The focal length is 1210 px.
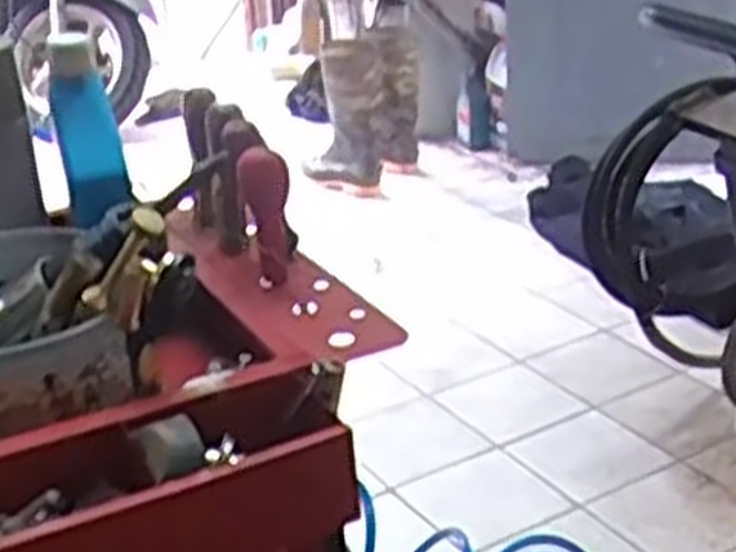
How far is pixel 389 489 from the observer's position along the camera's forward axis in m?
1.898

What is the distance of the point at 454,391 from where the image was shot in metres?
2.184

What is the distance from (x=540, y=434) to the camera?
6.808 ft

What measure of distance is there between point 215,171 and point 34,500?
330 mm

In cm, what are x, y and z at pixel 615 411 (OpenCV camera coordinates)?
(44.2, 24.2, 214.8)

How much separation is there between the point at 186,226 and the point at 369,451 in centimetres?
108.1

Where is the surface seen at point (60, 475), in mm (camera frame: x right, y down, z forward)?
(-165, 107, 662)

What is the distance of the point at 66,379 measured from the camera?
2.342ft

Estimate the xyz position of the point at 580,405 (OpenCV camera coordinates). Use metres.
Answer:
(0.382, 0.232, 2.167)

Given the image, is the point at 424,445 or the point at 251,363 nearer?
the point at 251,363

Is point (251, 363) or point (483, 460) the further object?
point (483, 460)

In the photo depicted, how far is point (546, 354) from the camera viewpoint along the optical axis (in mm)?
2381

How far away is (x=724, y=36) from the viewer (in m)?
1.428

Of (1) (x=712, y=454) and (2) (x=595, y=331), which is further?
(2) (x=595, y=331)

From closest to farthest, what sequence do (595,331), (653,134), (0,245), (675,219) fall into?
(0,245), (653,134), (595,331), (675,219)

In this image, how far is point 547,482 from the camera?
190.5 cm

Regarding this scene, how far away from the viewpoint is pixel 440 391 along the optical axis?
2.197 meters

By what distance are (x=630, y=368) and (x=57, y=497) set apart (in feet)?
5.849

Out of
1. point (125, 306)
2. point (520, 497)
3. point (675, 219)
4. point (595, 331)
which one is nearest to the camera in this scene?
point (125, 306)

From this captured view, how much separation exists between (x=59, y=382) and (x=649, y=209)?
2.340 m

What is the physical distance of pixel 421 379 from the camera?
2.276 meters

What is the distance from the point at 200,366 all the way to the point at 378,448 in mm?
1191
